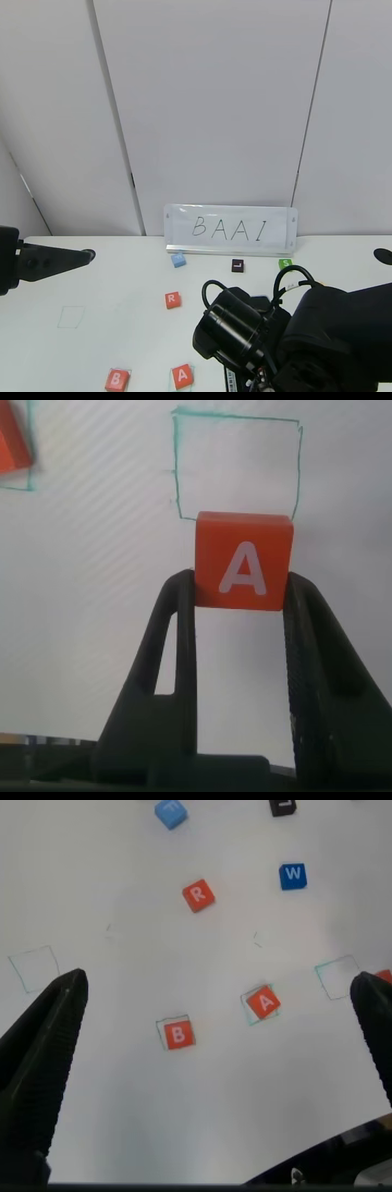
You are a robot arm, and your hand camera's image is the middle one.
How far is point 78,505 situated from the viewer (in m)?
0.18

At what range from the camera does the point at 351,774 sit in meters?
0.06

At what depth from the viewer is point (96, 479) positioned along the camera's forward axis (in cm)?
17.3

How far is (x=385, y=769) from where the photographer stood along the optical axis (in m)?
0.06

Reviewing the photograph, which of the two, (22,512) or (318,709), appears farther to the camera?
(22,512)

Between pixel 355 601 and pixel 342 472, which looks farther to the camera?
pixel 355 601

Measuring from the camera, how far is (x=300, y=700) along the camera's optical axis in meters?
0.09

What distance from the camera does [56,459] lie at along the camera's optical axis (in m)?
0.17

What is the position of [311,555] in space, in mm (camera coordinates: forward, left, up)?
(178, -59, 21)

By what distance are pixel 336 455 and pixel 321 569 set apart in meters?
0.06

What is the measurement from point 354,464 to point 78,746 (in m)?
0.25

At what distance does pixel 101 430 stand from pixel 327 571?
0.422ft

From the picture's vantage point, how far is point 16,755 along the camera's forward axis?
0.892 feet

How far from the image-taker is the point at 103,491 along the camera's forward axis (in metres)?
0.17

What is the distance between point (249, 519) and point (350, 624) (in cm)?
11.2

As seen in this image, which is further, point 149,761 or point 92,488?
point 92,488

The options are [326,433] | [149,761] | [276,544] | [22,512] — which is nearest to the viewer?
[149,761]

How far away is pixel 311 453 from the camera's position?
6.25 inches

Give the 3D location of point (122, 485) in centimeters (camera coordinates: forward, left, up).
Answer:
(17.3, 3.5, 5.3)

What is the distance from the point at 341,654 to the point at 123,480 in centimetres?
13.0

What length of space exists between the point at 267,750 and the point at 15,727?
0.17m

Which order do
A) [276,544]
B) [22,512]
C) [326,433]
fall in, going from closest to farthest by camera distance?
1. [276,544]
2. [326,433]
3. [22,512]

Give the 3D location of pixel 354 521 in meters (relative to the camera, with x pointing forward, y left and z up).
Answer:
(0.169, -0.077, 0.036)
